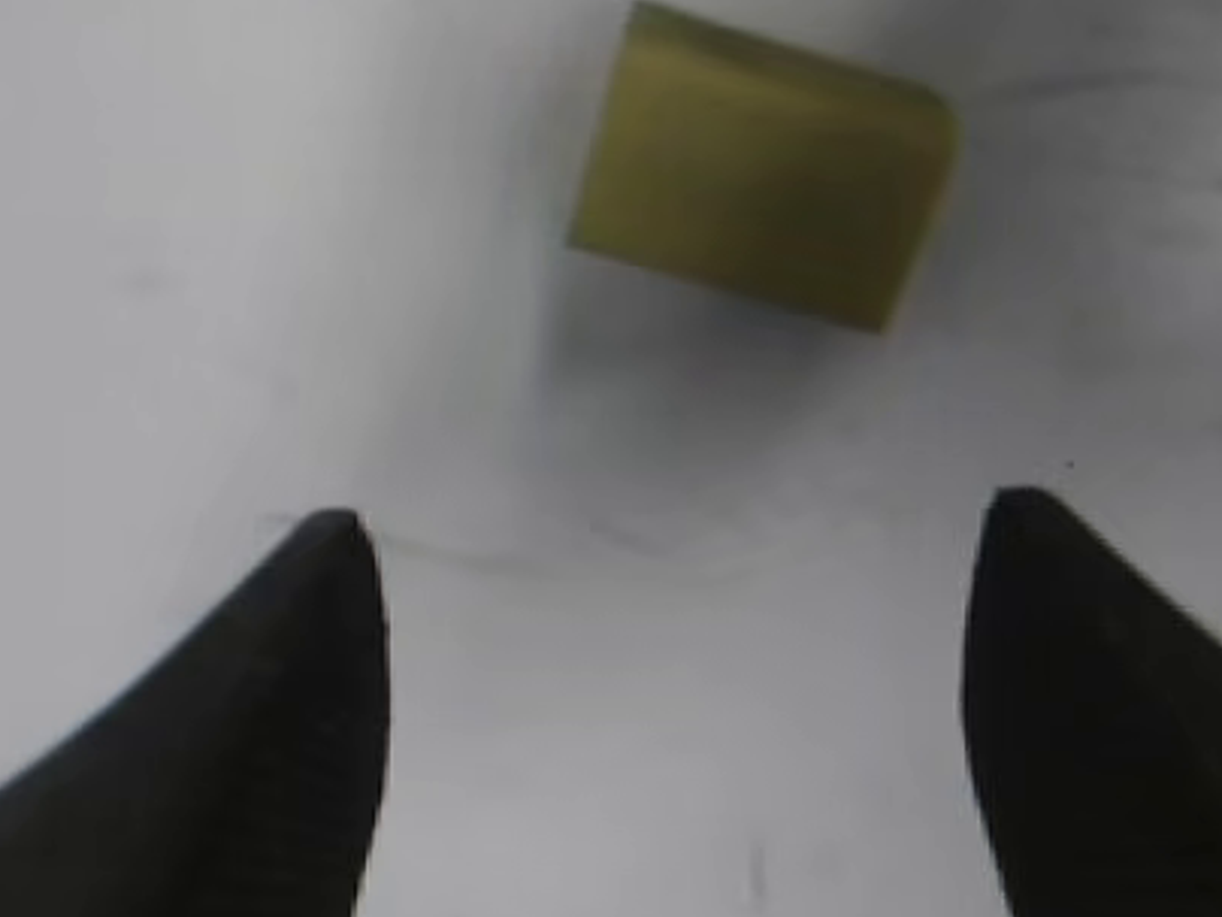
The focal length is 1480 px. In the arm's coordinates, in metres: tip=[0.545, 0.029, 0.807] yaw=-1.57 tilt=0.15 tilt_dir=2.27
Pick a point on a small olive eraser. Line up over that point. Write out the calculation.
Small olive eraser: at (778, 174)
Going straight down, the gripper lands at: (715, 370)
Offset right in the image ≈ 0.006 m
Offset up in the image ≈ 0.028 m
Image right, in the arm's axes = (cos(yaw), sin(yaw)) = (cos(-1.57), sin(-1.57)) = (0.001, -1.000)
Image up, in the arm's axes = (-sin(yaw), cos(yaw)) = (1.000, 0.001)
Move = offset right * image right + offset up * image up = 0.006 * (0.001, -1.000) + 0.028 * (1.000, 0.001) = (0.028, -0.006) m
New position = tip + move = (0.545, 0.029) + (0.028, -0.006) = (0.573, 0.023) m
Length of the move = sqrt(0.028^2 + (-0.006)^2) = 0.029 m
Lined up before moving (within 0.02 m)? 0.029 >= 0.02, so no
